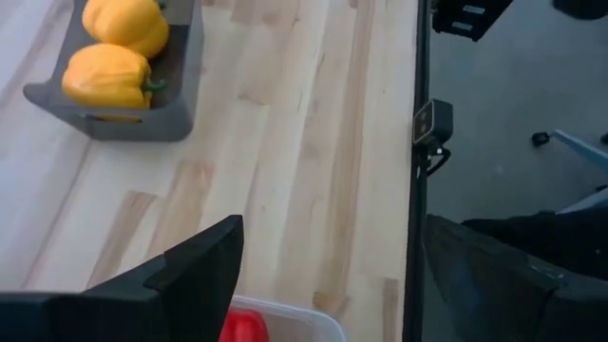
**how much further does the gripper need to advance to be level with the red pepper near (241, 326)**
3.7 inches

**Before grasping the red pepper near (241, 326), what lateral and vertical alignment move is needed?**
2.5 inches left, 5.7 inches down

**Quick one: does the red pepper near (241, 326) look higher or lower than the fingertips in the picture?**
lower

